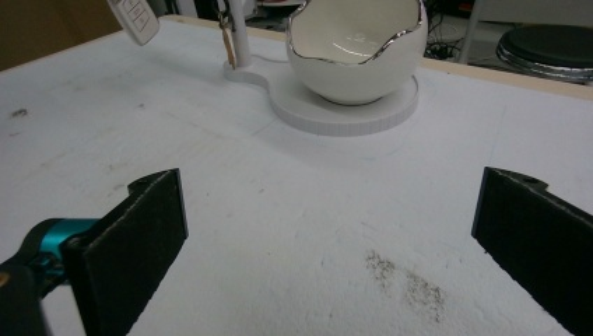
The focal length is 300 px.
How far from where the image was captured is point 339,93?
0.284 metres

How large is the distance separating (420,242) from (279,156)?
5.47 inches

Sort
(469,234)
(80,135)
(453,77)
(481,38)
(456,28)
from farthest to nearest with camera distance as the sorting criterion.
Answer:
(456,28), (481,38), (453,77), (80,135), (469,234)

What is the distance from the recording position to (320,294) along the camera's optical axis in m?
0.182

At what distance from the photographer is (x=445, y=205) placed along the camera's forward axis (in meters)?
0.225

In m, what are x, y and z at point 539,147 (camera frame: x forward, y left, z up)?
(0.265, -0.215, 0.019)

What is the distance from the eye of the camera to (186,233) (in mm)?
92

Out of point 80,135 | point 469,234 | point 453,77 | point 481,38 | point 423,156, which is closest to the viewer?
point 469,234

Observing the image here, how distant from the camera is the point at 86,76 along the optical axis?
451mm

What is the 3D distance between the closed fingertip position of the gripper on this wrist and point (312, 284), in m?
0.098

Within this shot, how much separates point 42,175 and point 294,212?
24.3cm

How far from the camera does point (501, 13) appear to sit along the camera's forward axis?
1486mm

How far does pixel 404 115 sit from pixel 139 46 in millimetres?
473

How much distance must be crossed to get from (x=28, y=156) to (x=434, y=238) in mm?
384

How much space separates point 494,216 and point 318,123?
0.719 feet

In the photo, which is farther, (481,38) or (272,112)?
(481,38)

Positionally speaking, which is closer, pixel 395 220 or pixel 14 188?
pixel 395 220

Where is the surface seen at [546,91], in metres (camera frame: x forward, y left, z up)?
(0.335, -0.279, 0.086)

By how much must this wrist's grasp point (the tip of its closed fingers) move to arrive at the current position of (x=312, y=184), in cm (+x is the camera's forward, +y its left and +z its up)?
(13.8, -0.5, -0.4)

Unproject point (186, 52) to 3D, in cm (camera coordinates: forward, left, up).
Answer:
(49.3, 17.7, 18.9)

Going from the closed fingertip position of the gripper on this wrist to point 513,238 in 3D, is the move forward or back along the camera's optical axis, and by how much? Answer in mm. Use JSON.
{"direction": "back", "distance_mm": 33}

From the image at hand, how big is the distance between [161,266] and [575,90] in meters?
0.448

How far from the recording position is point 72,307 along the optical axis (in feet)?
0.609

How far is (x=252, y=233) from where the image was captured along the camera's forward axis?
0.716 feet

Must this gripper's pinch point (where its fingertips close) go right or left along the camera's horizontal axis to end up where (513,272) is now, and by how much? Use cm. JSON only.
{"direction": "right", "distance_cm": 4.9}

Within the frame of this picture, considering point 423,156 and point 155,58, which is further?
point 155,58

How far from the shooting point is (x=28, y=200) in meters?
0.257
